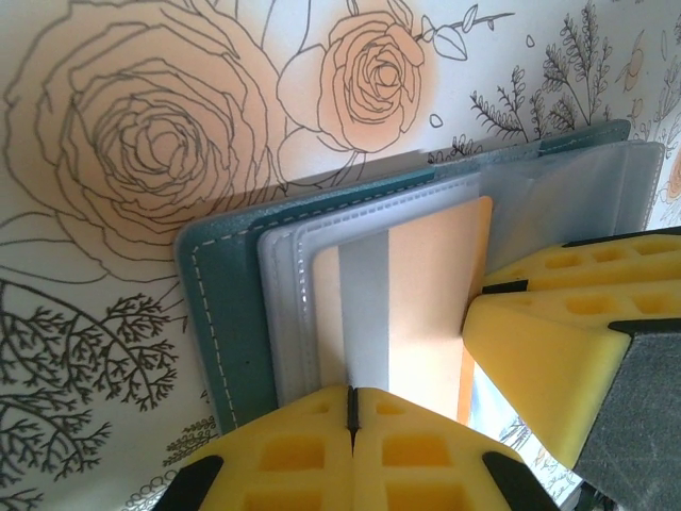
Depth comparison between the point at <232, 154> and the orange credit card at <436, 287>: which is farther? orange credit card at <436, 287>
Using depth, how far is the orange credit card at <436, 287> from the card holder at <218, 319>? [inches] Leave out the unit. 2
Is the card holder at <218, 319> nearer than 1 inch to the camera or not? Nope.
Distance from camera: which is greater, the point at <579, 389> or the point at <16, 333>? point at <579, 389>
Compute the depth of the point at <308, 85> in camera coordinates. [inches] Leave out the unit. 3
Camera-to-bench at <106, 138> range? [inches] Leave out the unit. 2
